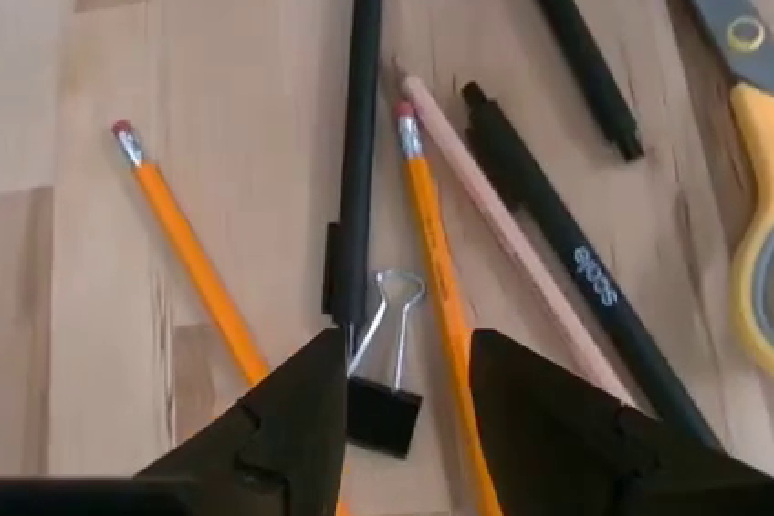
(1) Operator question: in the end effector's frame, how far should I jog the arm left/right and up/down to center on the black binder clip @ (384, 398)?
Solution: Left by 0.004 metres, down by 0.045 metres
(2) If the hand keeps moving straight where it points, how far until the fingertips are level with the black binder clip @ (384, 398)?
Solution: 0.051 metres
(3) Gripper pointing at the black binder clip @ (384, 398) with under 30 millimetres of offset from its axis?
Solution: No
